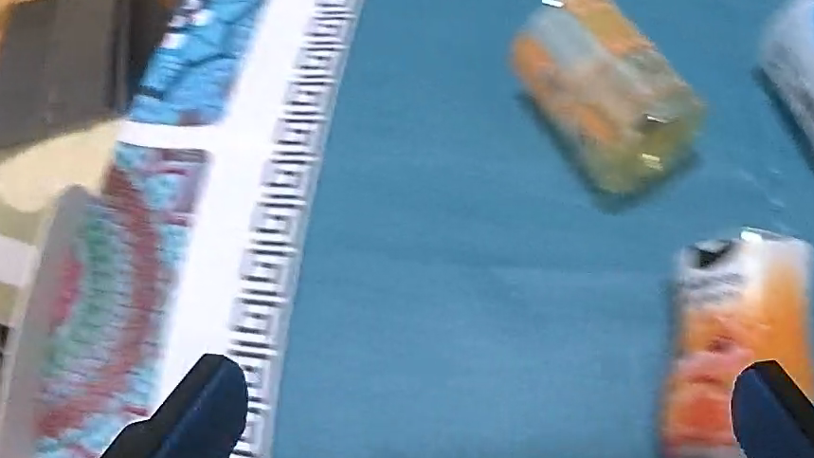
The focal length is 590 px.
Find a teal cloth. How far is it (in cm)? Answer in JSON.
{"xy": [451, 280], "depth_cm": 25.8}
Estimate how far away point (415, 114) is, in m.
0.30
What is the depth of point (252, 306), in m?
0.25
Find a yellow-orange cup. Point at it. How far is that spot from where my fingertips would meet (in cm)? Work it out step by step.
Where the fingertips would meet: pixel (492, 348), depth ≈ 13.1 cm
Yellow-orange cup: pixel (605, 88), depth ≈ 23.8 cm
Ahead = object depth - fingertip depth = 23.8 - 13.1 = 10.7 cm
Right of the fingertips ≈ 4.7 cm
Down from the fingertips ≈ -8.0 cm
Straight-line distance = √(ahead² + right² + down²) = √(10.7² + 4.7² + (-8.0)²) = 14.2 cm
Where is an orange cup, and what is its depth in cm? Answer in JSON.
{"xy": [736, 336], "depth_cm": 19.0}
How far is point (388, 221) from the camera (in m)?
0.27
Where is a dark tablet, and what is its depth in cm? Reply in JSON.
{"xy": [61, 70], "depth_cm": 55.9}
